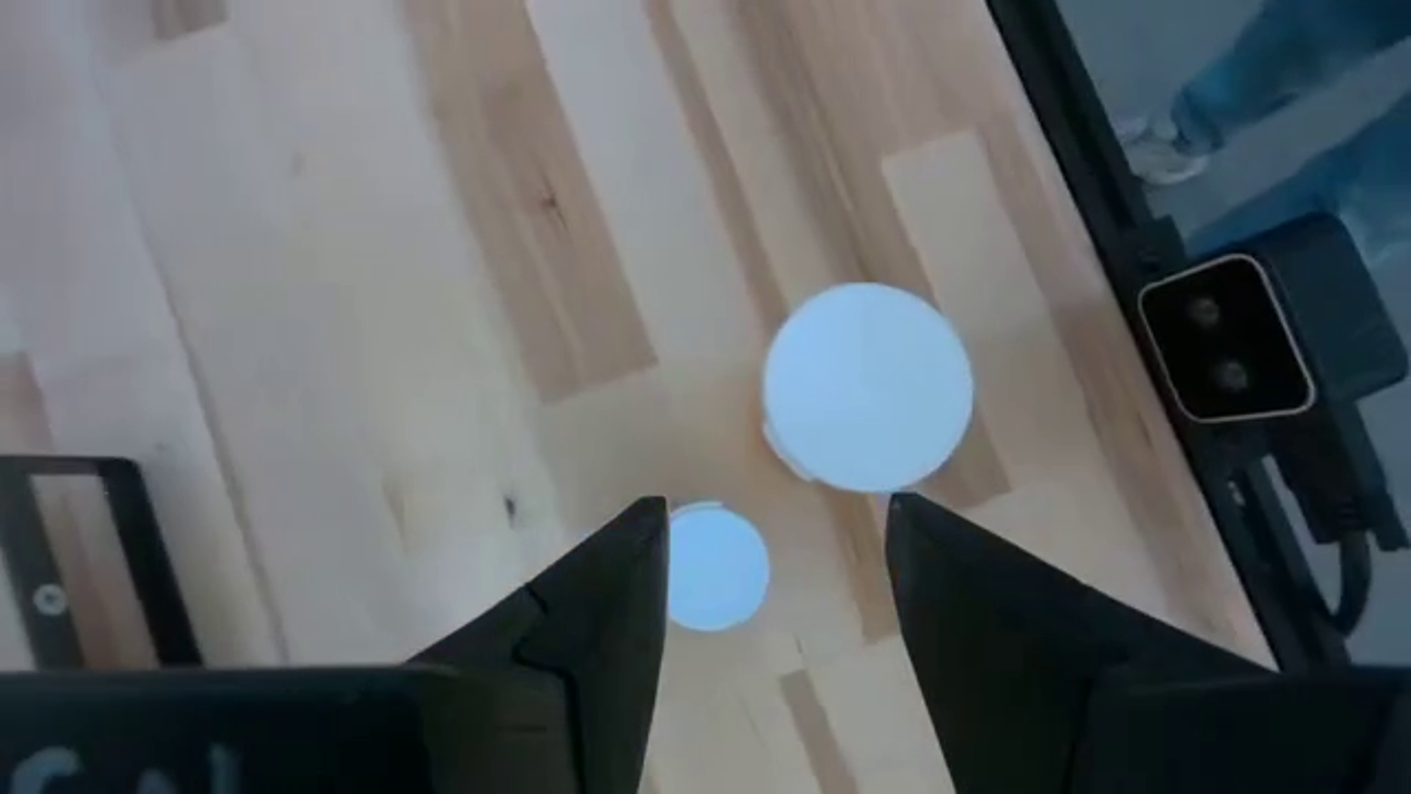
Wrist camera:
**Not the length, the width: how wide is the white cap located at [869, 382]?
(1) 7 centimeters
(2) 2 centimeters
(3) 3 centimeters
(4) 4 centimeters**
(4) 4 centimeters

